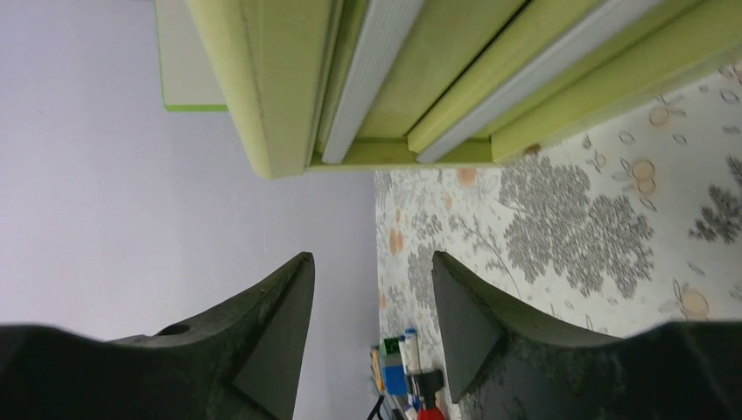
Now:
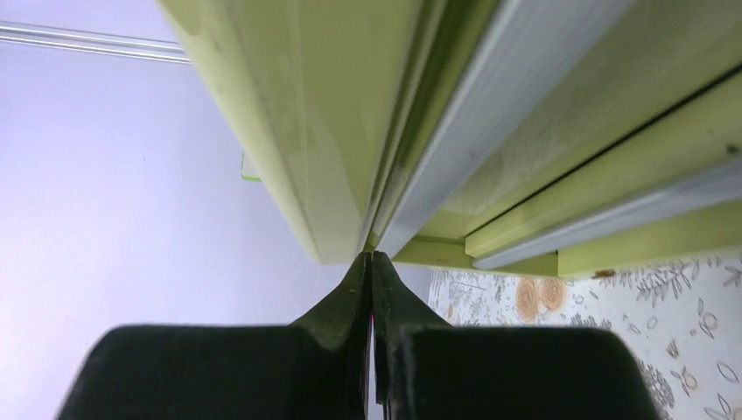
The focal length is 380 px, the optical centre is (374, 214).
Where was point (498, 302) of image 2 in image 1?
[441, 183]
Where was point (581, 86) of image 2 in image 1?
out of view
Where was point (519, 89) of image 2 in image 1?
out of view
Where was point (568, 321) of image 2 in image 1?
[503, 166]
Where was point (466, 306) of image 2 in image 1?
[412, 203]
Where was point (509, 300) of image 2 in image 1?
[450, 175]
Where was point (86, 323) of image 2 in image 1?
[12, 301]
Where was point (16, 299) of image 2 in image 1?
out of view
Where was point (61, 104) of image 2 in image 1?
out of view
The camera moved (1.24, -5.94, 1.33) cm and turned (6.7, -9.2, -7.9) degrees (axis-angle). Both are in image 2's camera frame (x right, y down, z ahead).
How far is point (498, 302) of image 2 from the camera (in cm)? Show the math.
Same point in image 1: (441, 183)
Lens distortion: small
Corrected for the turn = (441, 183) rotated by (-6.7, 9.2, 7.9) degrees = (507, 241)
Parallax in y = 241 - 302 = -61 px
Pixels from centre = 241 - 214 = 27 px
Depth = (focal length * move down - pixels from centre * move ahead) / parallax = (380 * (-5.94) - 27 * 1.33) / (-61) = (-2257.2 - 35.91) / (-61) = -2293.11 / (-61) = 37.6 cm
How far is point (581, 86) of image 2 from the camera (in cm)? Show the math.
Same point in image 1: out of view, so can't triangulate
Estimated depth ≈ 8.4 cm
